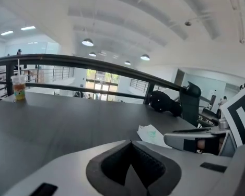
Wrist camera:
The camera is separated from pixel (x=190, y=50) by 2.79 m.
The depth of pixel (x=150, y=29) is 3.36 m.
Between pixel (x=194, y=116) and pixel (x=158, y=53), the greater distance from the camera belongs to pixel (x=158, y=53).
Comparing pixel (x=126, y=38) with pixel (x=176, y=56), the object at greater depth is pixel (x=126, y=38).
